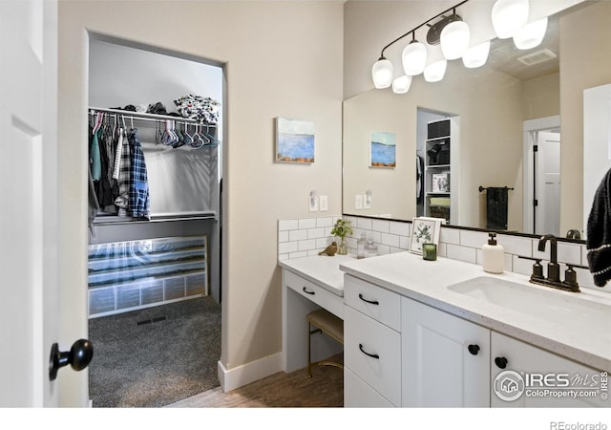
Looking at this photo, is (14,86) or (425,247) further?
(425,247)

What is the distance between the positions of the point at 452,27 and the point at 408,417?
1.70 metres

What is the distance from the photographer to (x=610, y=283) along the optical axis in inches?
40.5

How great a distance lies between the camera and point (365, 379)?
1.28 metres

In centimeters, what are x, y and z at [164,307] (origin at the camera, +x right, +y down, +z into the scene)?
(-154, 101, 308)

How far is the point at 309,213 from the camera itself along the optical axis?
2.08m

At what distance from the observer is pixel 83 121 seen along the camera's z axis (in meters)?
1.34

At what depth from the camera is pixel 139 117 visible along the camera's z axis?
271 cm

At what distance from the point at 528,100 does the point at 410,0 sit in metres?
0.97

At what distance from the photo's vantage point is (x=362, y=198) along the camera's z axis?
213 cm

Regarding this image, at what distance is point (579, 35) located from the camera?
43.6 inches

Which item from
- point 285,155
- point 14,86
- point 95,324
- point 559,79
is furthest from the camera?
point 95,324

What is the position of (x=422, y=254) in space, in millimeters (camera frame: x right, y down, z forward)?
(665, 225, 1600)

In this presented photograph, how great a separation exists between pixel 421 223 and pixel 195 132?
249cm

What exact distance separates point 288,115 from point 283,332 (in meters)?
1.51

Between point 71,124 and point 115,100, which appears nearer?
point 71,124

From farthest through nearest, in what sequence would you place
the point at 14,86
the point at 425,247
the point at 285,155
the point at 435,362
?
the point at 285,155 > the point at 425,247 > the point at 435,362 > the point at 14,86

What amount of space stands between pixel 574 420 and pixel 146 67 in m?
3.95

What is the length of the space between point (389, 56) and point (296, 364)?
220cm

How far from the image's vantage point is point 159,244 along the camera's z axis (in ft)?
10.3

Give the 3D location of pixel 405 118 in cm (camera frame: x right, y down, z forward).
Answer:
(66, -63, 186)

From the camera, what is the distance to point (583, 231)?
1094 mm

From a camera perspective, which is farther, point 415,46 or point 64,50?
point 415,46
